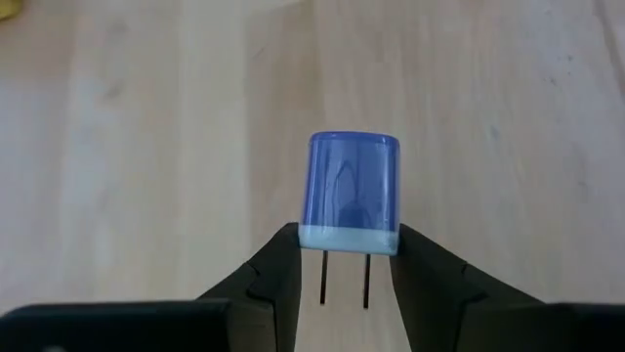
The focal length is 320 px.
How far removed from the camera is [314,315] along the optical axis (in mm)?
162

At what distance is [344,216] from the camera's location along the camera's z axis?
3.29 inches

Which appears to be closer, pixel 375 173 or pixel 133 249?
pixel 375 173

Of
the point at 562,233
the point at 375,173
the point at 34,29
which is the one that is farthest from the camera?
the point at 34,29

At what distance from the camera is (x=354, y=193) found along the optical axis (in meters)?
0.084

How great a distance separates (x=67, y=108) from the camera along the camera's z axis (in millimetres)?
234

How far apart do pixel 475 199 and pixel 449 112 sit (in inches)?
1.83

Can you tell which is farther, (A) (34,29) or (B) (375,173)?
(A) (34,29)

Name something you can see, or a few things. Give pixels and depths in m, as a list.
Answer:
- small blue block (352,182): 0.085 m

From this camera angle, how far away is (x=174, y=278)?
18.6 cm

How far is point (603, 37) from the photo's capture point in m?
0.152

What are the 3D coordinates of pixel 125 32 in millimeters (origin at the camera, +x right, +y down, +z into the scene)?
(-141, -109, 233)

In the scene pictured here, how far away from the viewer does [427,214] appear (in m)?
0.158

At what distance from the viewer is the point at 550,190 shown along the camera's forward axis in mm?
146

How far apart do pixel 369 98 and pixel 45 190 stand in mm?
235

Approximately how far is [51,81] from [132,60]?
0.249 ft

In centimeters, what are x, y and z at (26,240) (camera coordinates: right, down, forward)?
(-20.2, 4.2, 22.0)

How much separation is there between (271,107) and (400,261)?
0.428ft
